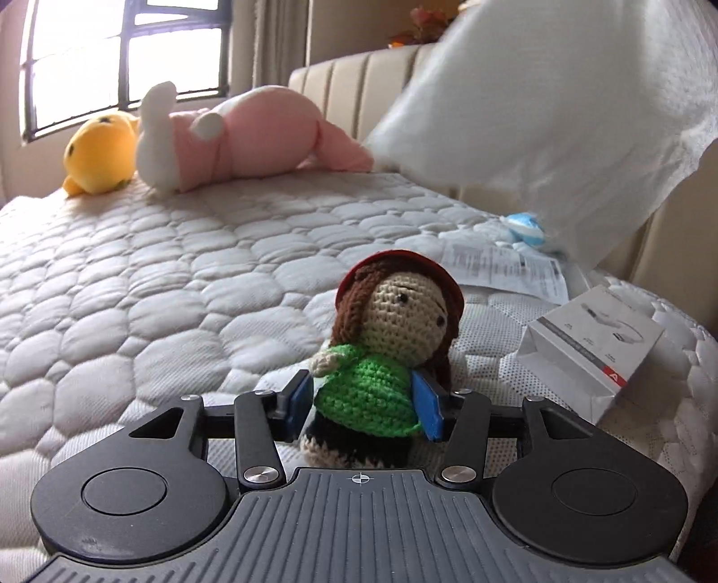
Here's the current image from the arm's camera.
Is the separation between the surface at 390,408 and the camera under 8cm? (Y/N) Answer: N
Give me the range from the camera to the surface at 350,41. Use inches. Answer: 43.2in
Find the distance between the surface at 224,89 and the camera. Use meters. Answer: 1.640m
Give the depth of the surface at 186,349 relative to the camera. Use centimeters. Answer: 21.3cm
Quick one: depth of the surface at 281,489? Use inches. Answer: 2.2in
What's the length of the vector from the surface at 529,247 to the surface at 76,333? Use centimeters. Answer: 51.5cm
